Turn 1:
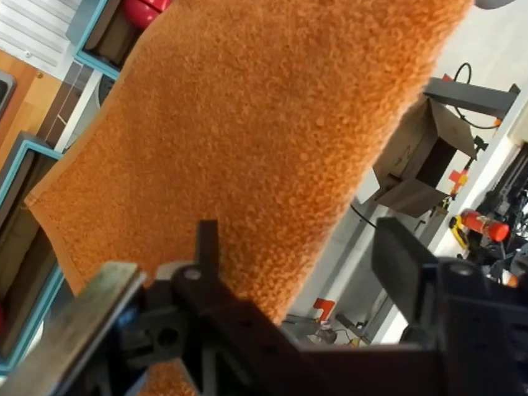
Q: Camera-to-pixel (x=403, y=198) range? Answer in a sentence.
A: The depth is 183.9 centimetres.
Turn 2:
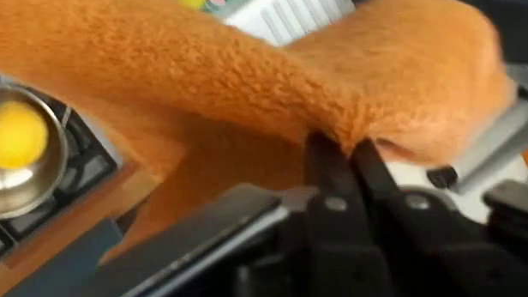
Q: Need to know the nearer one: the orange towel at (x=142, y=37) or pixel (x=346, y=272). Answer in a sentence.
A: I'd say pixel (x=346, y=272).
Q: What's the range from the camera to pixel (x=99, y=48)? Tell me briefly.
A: 16.4 centimetres.
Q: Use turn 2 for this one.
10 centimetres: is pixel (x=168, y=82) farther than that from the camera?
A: yes
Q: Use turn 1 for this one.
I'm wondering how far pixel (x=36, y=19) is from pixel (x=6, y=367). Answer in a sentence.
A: It's about 39.3 centimetres.
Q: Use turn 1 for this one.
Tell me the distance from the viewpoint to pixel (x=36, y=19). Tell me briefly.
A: Approximately 51.0 centimetres.
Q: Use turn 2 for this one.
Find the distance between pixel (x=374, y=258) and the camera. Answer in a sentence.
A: It's roughly 10.9 centimetres from the lens.
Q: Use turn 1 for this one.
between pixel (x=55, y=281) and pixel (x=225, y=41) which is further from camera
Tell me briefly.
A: Looks like pixel (x=55, y=281).
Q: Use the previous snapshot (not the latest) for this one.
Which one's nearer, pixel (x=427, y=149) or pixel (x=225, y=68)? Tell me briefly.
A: Pixel (x=225, y=68), it seems.
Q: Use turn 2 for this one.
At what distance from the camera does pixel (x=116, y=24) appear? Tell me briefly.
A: About 16.3 centimetres from the camera.
